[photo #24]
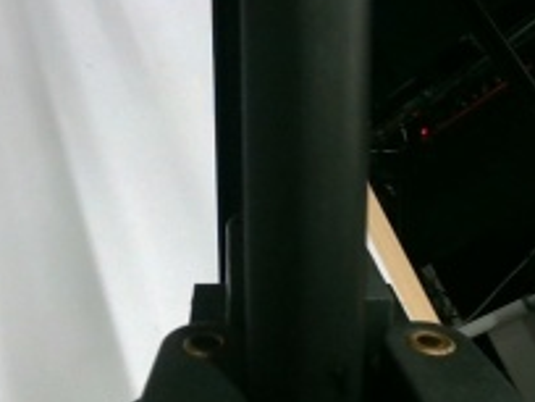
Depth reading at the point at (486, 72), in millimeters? 1964
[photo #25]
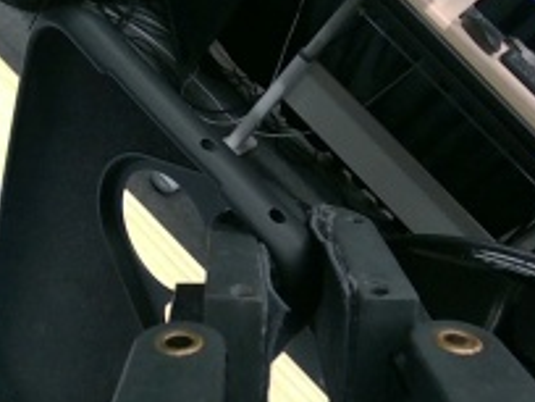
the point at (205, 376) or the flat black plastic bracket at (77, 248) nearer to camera point at (205, 376)
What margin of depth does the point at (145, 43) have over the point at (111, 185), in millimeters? 1660
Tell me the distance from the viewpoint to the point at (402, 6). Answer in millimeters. 887
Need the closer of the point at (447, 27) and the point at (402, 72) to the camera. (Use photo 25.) point at (447, 27)
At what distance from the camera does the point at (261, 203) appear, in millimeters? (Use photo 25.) 99
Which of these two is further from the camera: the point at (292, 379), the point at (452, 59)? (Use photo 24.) point at (452, 59)
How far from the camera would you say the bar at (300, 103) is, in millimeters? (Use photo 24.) 60
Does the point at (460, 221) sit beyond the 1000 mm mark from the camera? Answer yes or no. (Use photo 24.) yes
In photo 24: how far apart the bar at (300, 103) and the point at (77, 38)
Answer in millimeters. 284
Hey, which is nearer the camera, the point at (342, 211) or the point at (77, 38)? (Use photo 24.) point at (342, 211)
